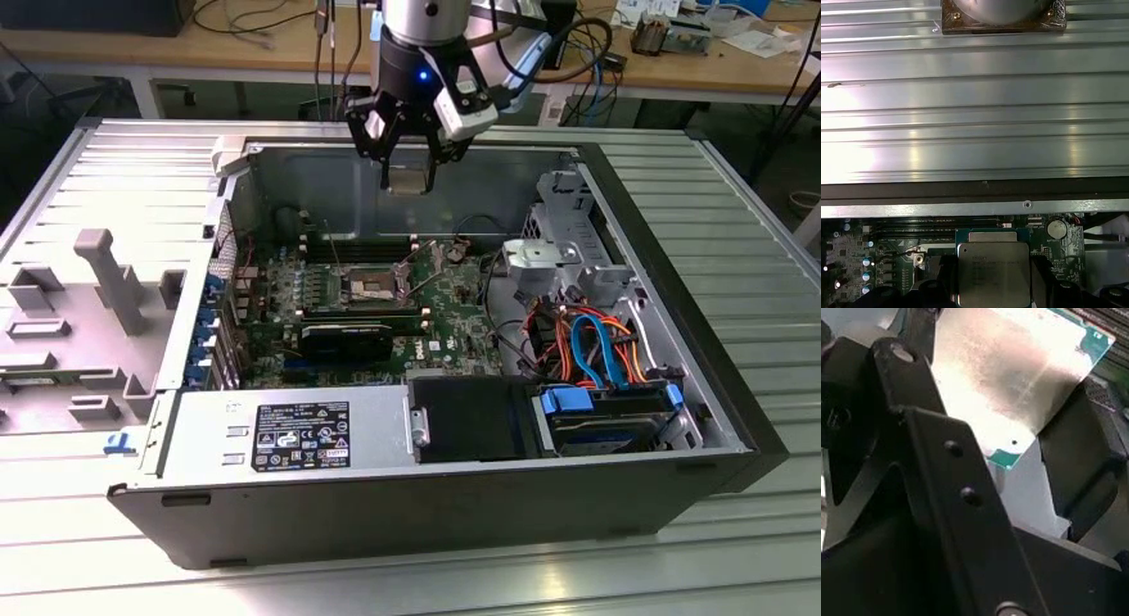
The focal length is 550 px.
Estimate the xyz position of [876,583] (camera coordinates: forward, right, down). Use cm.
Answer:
(7.4, -1.3, 1.6)

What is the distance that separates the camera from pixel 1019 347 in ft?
0.478

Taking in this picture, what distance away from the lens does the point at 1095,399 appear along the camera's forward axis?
14.7 centimetres

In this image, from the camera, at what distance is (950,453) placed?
9.0 centimetres

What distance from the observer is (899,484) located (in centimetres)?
9.2

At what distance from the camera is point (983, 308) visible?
0.140m

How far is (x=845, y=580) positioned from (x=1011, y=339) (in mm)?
90

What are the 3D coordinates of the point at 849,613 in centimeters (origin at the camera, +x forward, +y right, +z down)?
(6.9, -1.5, 1.8)

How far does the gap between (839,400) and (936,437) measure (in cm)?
2.8

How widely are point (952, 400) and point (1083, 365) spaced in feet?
0.122

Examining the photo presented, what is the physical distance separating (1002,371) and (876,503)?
66 millimetres

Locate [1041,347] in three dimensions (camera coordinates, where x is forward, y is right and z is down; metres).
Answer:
(0.146, 0.018, -0.031)

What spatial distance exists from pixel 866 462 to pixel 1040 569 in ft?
0.120

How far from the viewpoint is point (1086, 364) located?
0.489ft

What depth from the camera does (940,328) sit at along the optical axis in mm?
142

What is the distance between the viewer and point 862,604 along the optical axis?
0.071m

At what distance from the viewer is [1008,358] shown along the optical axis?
0.147 m
